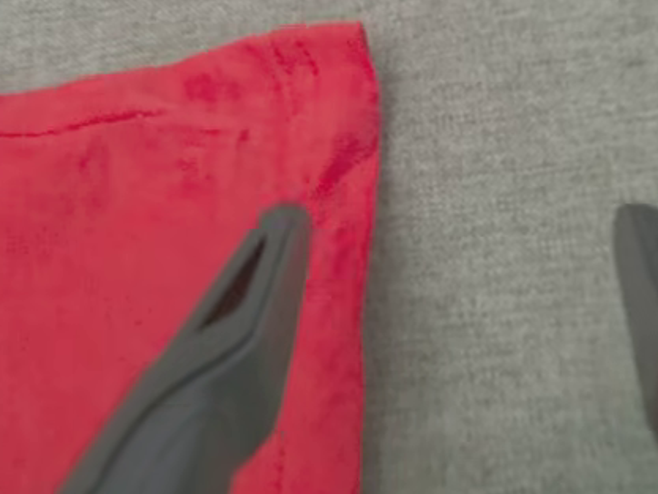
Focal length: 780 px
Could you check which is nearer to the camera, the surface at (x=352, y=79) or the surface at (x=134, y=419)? The surface at (x=134, y=419)
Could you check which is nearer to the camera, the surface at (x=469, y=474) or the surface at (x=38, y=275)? The surface at (x=469, y=474)
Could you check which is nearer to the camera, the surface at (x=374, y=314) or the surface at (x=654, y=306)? The surface at (x=654, y=306)
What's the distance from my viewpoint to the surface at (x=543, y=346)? 11.5 cm
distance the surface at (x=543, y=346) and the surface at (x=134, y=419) 6.3 cm
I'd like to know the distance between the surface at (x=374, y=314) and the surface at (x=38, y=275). 6.4 cm
